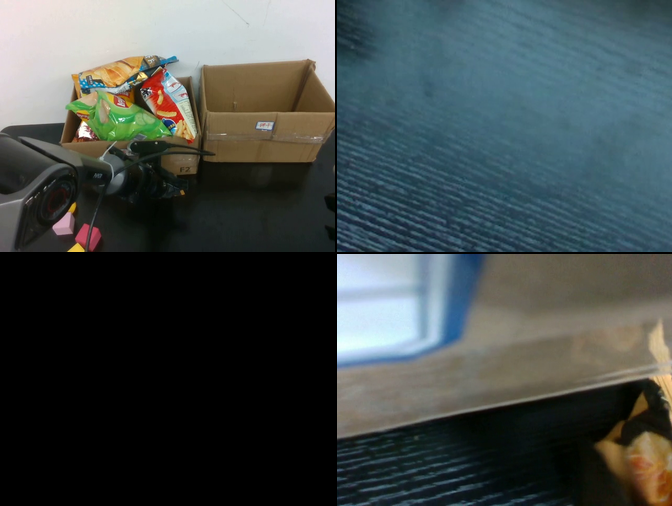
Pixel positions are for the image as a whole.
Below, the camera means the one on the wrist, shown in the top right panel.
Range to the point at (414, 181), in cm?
Seen from the camera, the point at (414, 181) lies at a depth of 36.5 cm.
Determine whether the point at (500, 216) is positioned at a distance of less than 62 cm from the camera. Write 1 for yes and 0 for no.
1
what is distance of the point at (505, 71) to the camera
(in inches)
The range from the camera to the point at (505, 71) is 15.1 in.
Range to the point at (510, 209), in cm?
The point at (510, 209) appears at a camera distance of 36.1 cm.
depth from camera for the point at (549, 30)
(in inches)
The depth of the point at (549, 30) is 15.4 in.
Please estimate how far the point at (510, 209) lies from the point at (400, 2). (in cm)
The distance separating the point at (510, 209) and the point at (400, 2) is roughly 12.6 cm.
